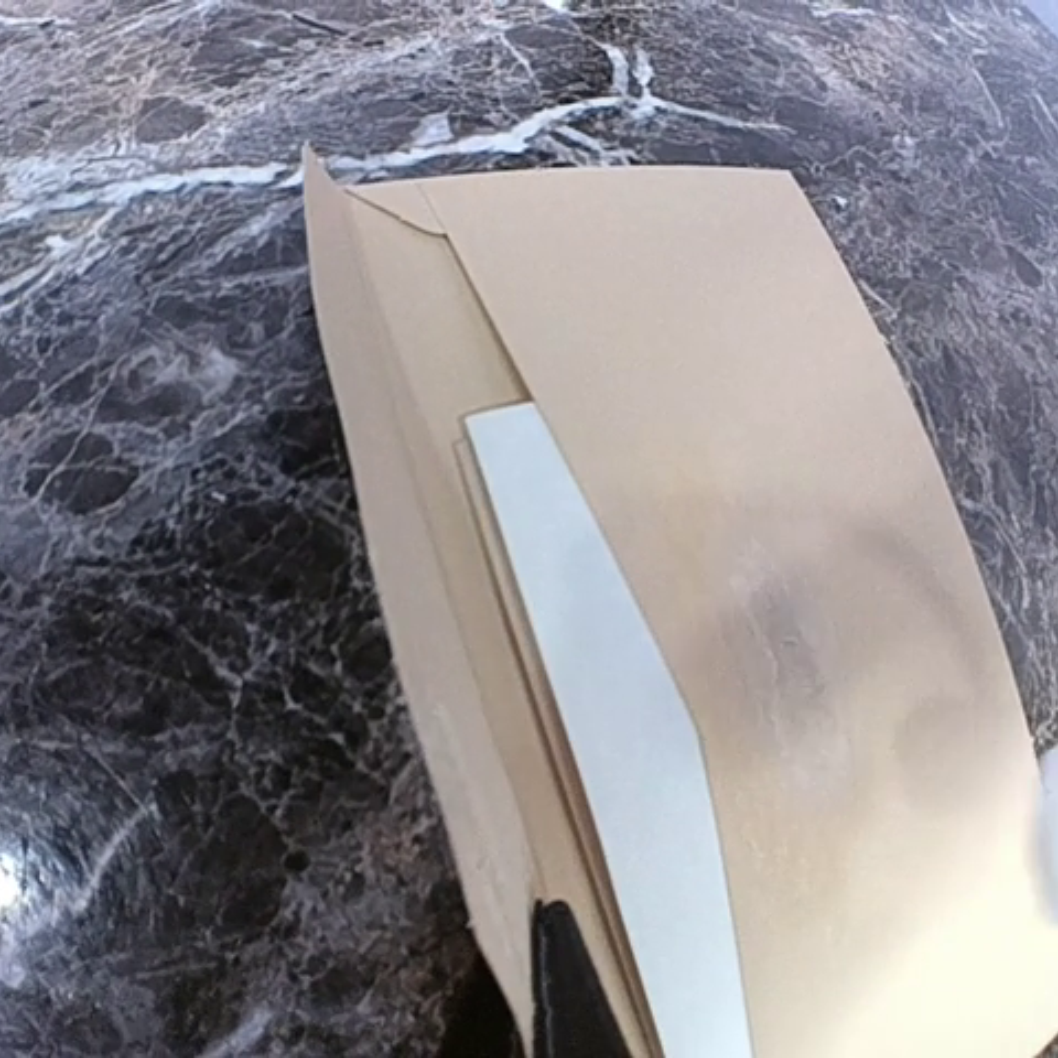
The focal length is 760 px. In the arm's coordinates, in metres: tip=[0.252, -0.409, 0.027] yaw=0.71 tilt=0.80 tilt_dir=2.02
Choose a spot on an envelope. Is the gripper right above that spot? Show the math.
Envelope: at (677, 318)
Spot straight below the gripper: (508, 918)
Error right in the image ≈ 0.034 m
Error up in the image ≈ 0.107 m
Image right, in the arm's axes = (cos(yaw), sin(yaw)) = (cos(0.71), sin(0.71)) = (0.758, 0.652)
Image up, in the arm's axes = (-sin(yaw), cos(yaw)) = (-0.652, 0.758)
Move = error right * image right + error up * image up = 0.034 * (0.758, 0.652) + 0.107 * (-0.652, 0.758) = (-0.044, 0.103) m
Goal = tip + move = (0.252, -0.409) + (-0.044, 0.103) = (0.208, -0.306) m
Distance to move = sqrt((-0.044)^2 + 0.103^2) = 0.112 m
Lined up (within 0.02 m)? 0.112 >= 0.02, so no
